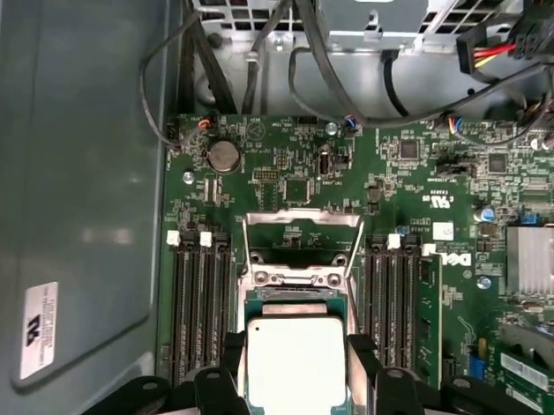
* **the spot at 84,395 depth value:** 14.9cm.
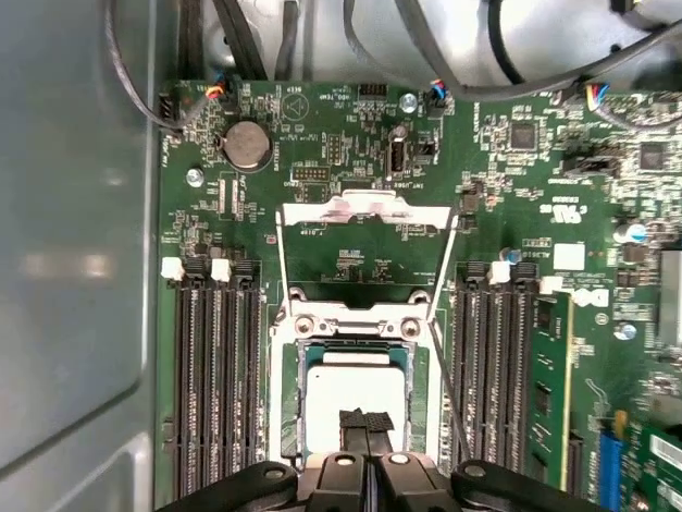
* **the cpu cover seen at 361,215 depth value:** 18.6cm.
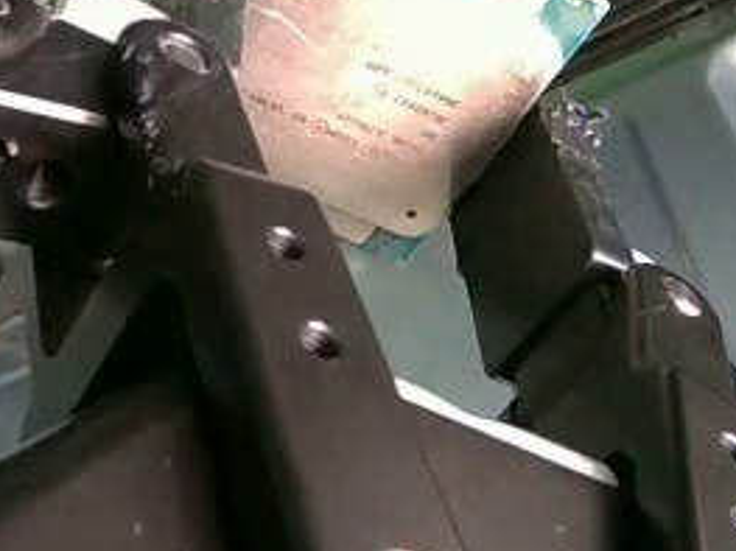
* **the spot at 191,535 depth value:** 7.3cm.
